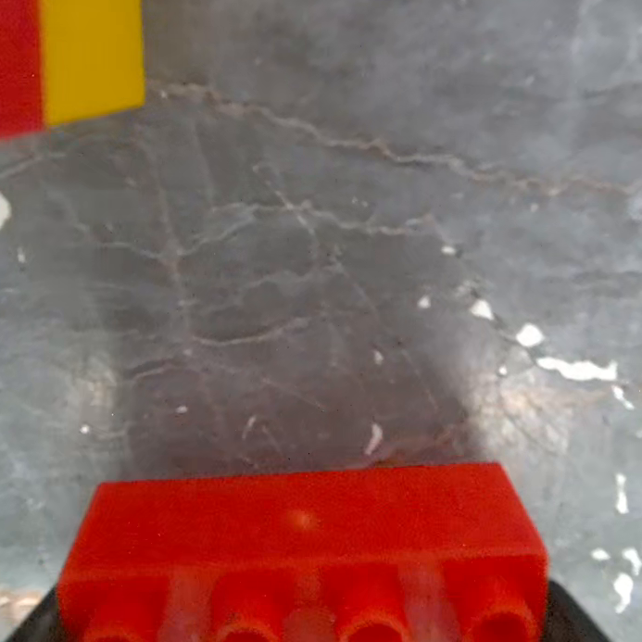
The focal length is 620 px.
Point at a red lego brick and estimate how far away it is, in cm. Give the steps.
Pixel: (288, 618)
Opposite edges: (69, 641), (543, 615)
Apparent span = √((543 − 69)² + (641 − 615)²) = 475 px
Real span ≈ 6.0 cm
Depth = focal length × real span ÷ apparent span = 620 × 6.0 ÷ 475 = 7.8 cm
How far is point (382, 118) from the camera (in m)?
0.092
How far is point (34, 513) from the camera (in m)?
0.106
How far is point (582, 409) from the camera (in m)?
0.105
